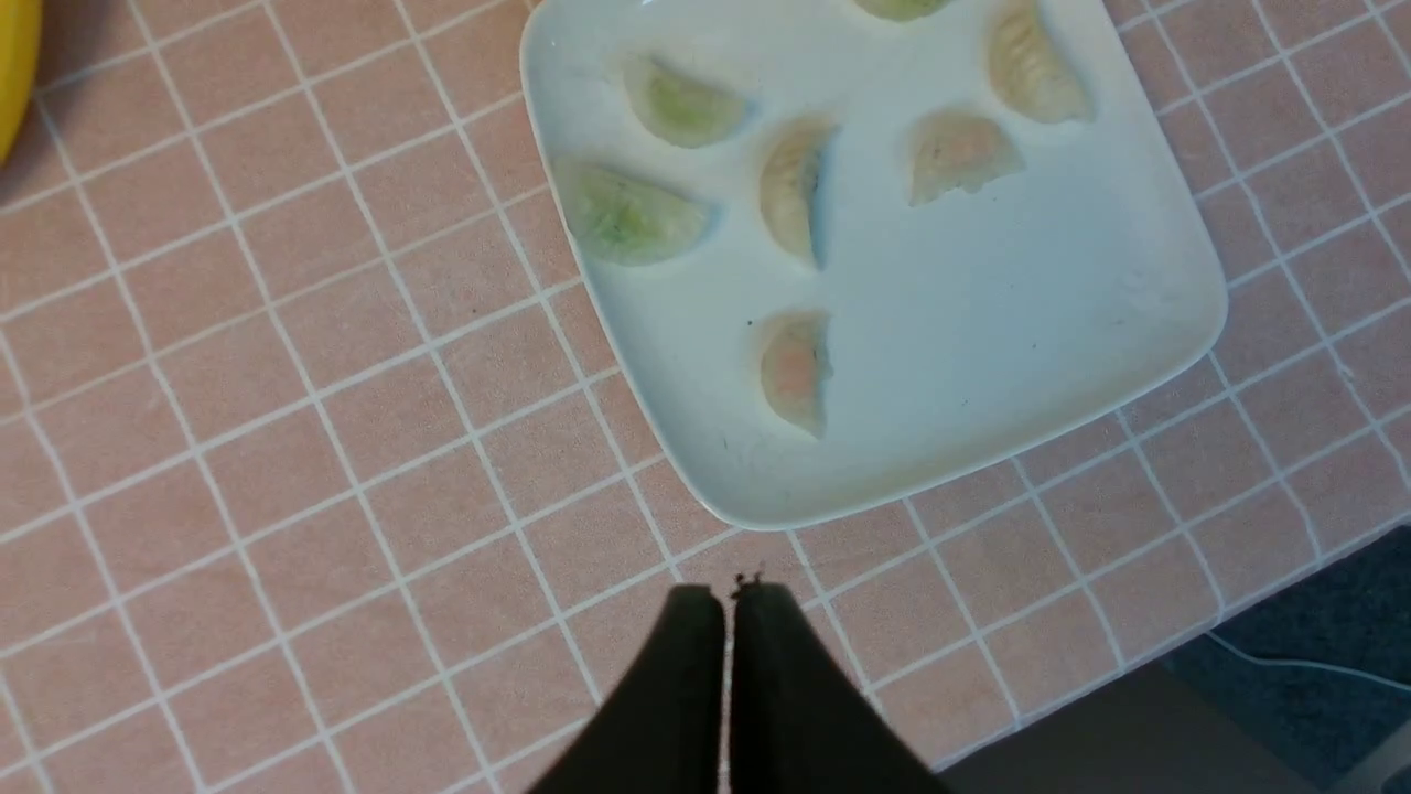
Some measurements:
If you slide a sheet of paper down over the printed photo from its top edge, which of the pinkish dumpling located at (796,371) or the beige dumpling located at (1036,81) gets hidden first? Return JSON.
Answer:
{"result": "the beige dumpling"}
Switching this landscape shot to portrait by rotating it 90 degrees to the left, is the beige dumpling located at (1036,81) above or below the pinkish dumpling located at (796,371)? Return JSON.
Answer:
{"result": "above"}
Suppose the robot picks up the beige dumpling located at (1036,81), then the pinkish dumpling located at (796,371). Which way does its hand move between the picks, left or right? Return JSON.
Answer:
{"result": "left"}
